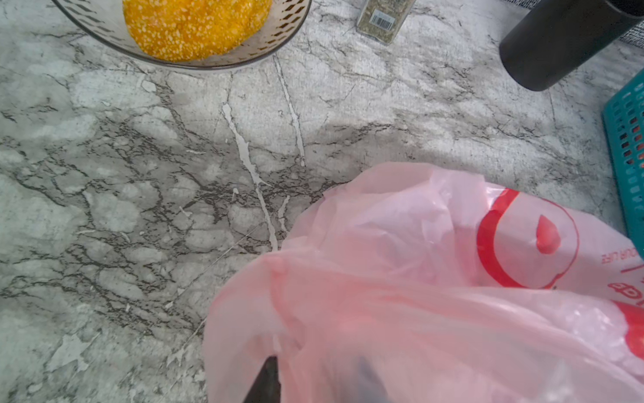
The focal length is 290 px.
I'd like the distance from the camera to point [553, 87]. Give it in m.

0.367 m

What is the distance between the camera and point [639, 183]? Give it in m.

0.317 m

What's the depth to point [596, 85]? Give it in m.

0.393 m

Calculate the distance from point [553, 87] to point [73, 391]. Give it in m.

0.525 m

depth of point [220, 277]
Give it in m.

0.198 m

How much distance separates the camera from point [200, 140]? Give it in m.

0.223 m

